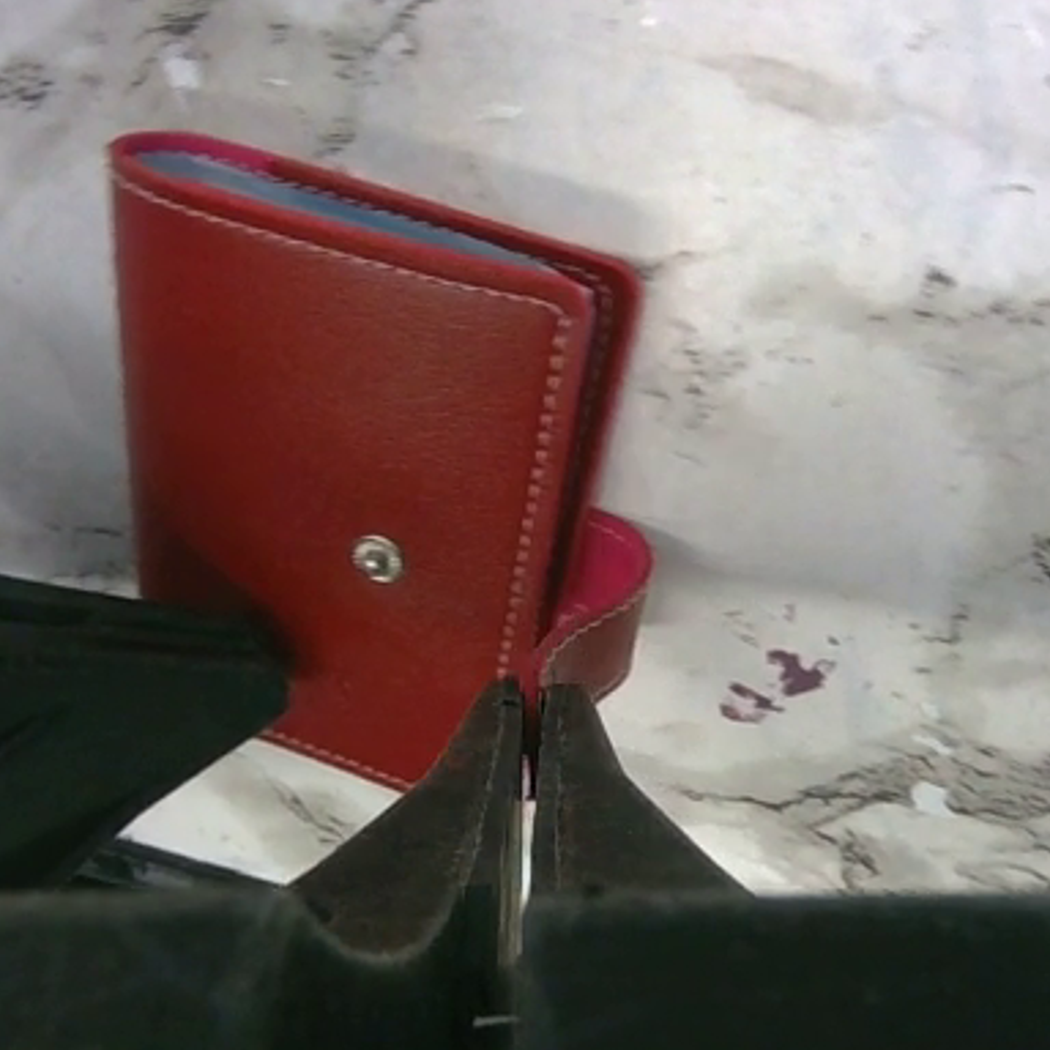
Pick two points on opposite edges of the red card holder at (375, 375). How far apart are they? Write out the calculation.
True span ≈ 7.7 cm
Edge pixels: (131, 466), (599, 446)
Apparent span = √((599 - 131)² + (466 - 446)²) = 468 px
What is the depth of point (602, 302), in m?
0.148
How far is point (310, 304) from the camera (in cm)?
14.7
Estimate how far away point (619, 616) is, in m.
0.168
